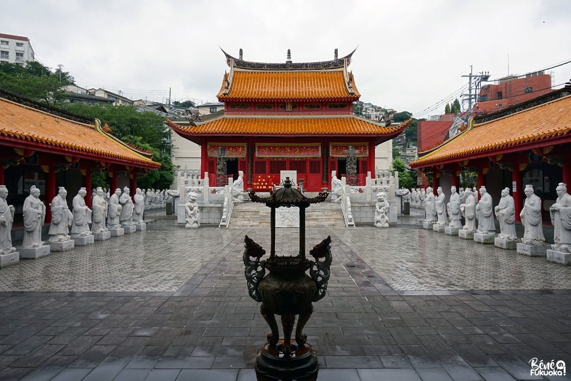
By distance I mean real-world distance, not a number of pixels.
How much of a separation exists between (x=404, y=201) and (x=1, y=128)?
22239 millimetres

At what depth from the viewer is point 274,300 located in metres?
3.19

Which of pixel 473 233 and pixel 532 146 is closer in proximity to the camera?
pixel 532 146

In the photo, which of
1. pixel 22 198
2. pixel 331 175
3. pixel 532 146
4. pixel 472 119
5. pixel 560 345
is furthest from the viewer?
pixel 331 175

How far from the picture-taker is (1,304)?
16.8 feet

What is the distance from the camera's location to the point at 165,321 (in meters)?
4.46

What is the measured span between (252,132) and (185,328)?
17444 millimetres

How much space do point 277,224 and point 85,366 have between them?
39.9ft

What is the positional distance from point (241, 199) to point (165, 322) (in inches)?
538

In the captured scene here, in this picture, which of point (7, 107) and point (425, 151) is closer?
point (7, 107)

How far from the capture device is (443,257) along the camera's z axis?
341 inches

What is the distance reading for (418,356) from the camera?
355cm

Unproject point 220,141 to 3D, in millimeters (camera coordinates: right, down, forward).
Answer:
(-4326, -3240, 21859)

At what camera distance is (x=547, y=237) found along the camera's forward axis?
11.2m

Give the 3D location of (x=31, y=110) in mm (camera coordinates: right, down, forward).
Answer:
(-10353, -3264, 13445)

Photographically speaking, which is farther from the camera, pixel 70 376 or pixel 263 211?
pixel 263 211

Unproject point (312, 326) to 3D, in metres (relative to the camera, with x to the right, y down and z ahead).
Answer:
(0.36, 1.78, 4.32)

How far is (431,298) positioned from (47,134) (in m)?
12.8

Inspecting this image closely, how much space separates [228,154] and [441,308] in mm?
18737

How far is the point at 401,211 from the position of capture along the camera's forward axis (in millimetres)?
23562

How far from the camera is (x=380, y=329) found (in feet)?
13.8

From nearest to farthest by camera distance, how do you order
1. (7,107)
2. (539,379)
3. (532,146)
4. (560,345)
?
(539,379) → (560,345) → (532,146) → (7,107)

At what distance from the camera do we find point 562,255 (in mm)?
7758
